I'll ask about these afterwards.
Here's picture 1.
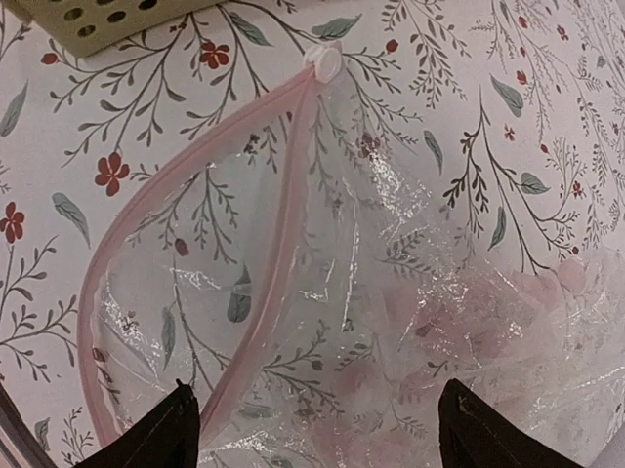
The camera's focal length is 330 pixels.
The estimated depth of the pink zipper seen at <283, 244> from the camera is one hundred fifty millimetres.
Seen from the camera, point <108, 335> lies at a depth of one hundred thirty-two millimetres.
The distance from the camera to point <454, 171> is one hundred seventy millimetres.
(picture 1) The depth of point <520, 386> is one hundred ninety-four millimetres.
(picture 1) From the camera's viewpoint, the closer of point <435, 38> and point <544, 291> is point <435, 38>.
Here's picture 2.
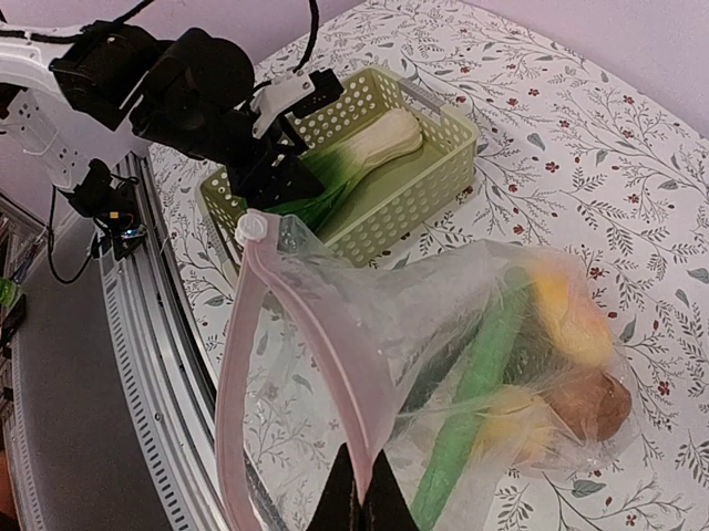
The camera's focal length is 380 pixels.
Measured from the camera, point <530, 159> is four hundred fourteen millimetres away.
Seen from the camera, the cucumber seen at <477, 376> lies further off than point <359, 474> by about one hundred eighty-four millimetres.
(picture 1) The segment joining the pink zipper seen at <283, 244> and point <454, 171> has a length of one hundred one millimetres.
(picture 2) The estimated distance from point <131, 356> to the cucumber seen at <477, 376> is four hundred sixty-three millimetres.
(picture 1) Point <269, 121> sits one hundred forty-six millimetres from the camera.
